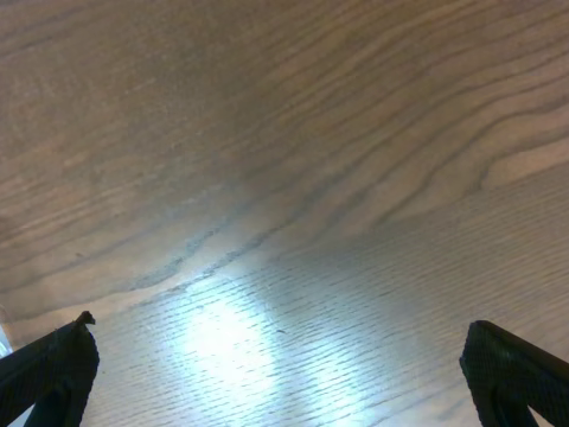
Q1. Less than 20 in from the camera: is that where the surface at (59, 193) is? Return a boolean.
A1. true

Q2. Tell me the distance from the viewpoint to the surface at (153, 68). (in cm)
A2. The depth is 24.6 cm.

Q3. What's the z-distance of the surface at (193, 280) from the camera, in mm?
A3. Approximately 283 mm.

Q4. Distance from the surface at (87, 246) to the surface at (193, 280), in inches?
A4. approx 3.2 in

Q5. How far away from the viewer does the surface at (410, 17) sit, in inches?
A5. About 9.5 in from the camera.

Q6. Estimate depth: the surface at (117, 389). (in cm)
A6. About 30.6 cm.

